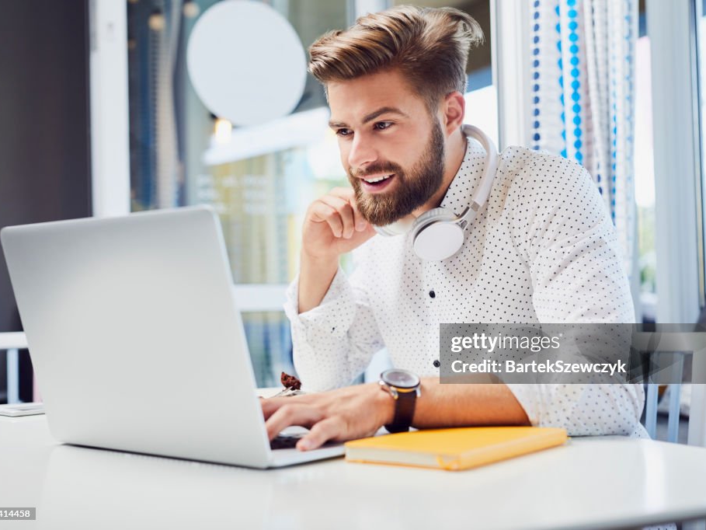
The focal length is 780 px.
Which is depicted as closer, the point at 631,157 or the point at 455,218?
the point at 455,218

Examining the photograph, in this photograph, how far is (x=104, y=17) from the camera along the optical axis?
3.20 meters

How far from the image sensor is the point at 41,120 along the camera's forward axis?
12.0 feet

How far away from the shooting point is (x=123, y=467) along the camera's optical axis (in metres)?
0.87

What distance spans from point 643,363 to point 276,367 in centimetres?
181

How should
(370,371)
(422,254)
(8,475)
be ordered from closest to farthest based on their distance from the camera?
(8,475) → (422,254) → (370,371)

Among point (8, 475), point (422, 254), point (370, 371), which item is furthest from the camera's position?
point (370, 371)

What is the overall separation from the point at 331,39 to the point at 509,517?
111cm

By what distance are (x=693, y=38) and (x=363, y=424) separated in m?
2.39

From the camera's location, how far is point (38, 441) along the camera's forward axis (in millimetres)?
1064

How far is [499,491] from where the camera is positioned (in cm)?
70

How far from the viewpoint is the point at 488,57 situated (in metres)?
2.65

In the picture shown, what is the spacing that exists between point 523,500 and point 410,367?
89cm

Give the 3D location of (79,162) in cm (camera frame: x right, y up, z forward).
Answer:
(-129, 49, 373)

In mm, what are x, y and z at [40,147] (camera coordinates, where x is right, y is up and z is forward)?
(-1449, 546, 3657)

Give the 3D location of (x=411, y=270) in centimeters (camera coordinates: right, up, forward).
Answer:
(12, -1, 157)

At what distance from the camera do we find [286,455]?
2.76ft

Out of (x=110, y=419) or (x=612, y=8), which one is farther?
(x=612, y=8)

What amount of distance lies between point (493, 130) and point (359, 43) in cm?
129

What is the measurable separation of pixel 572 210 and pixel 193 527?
0.88 meters

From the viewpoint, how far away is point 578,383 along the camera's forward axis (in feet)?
3.41

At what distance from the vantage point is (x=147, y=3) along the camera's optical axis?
3.40 meters

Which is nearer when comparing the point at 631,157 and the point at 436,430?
the point at 436,430
